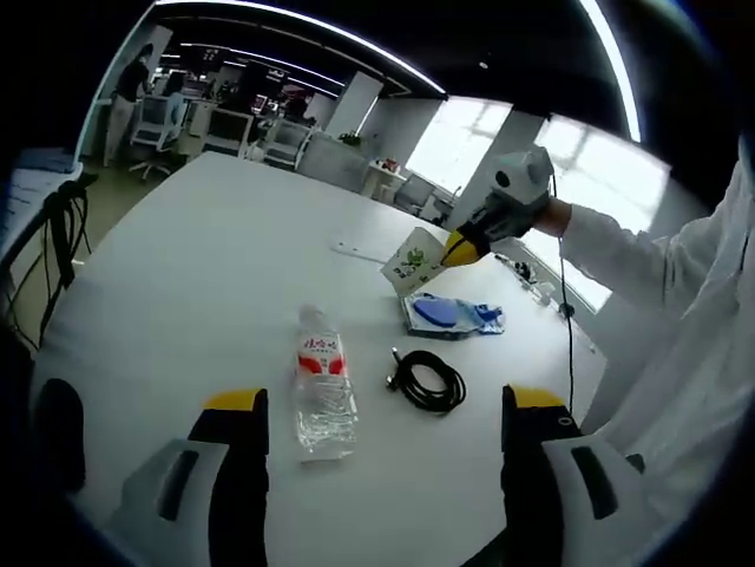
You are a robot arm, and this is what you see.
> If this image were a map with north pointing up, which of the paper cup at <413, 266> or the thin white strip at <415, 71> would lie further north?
The thin white strip
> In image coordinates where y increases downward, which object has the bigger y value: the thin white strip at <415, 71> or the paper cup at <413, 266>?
The paper cup
